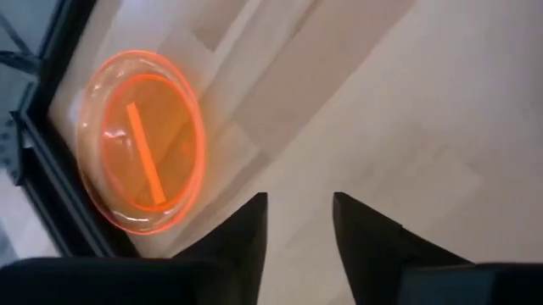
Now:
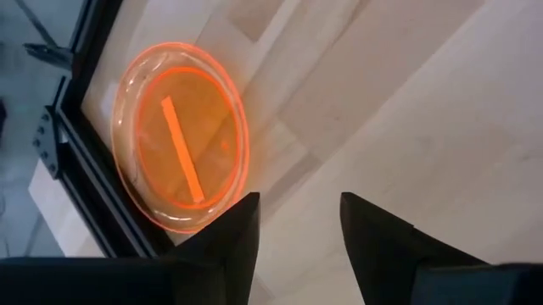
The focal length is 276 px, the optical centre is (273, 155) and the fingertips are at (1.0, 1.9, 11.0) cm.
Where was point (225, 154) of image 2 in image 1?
[185, 157]
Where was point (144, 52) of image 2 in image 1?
[110, 59]
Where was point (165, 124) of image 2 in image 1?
[130, 129]
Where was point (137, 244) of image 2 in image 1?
[96, 246]
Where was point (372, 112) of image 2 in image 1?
[315, 112]
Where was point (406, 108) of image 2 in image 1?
[343, 109]
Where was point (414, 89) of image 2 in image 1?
[350, 91]
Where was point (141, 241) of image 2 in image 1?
[100, 242]
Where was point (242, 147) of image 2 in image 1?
[200, 149]
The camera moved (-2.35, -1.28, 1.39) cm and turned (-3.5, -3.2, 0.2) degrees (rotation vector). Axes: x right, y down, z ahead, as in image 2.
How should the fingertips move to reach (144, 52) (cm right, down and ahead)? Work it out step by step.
In image 1: (110, 59)
Lens distortion: small
Without the rotation = (110, 59) rotated by (3.5, 3.2, -0.2) degrees = (126, 44)
Shift in x = 126 - 144 = -18 px
Pixels from centre = 126 - 273 = -147 px
Depth = (focal length * move right - pixels from centre * move ahead) / shift = (276 * (-2.35) - (-147) * 1.39) / (-18) = (-648.6 - (-204.33)) / (-18) = -444.27 / (-18) = 24.7 cm
Right of the camera: about -11.7 cm
Down from the camera: about -9.4 cm
Offset = (right, down, depth) - fingertips = (-11.7, -9.4, 24.7) - (1.0, 1.9, 11.0) = (-12.7, -11.3, 13.7) cm
If I closed now, would that point be between the fingertips? no
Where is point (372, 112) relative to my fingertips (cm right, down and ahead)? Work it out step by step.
In image 1: (315, 112)
Lens distortion: small
Without the rotation = (315, 112) rotated by (3.5, 3.2, -0.2) degrees = (331, 94)
Shift in x = 331 - 372 = -41 px
Pixels from centre = 331 - 273 = 58 px
Depth = (focal length * move right - pixels from centre * move ahead) / shift = (276 * (-2.35) - 58 * 1.39) / (-41) = (-648.6 - 80.62) / (-41) = -729.22 / (-41) = 17.8 cm
Right of the camera = (x - centre x) * depth / focal length = (372 - 273) * 17.8 / 276 = 6.4 cm
Down from the camera = (y - centre y) * depth / focal length = (112 - 155) * 17.8 / 276 = -2.8 cm
Offset = (right, down, depth) - fingertips = (6.4, -2.8, 17.8) - (1.0, 1.9, 11.0) = (5.4, -4.7, 6.8) cm
If I closed now, would that point be between the fingertips? no
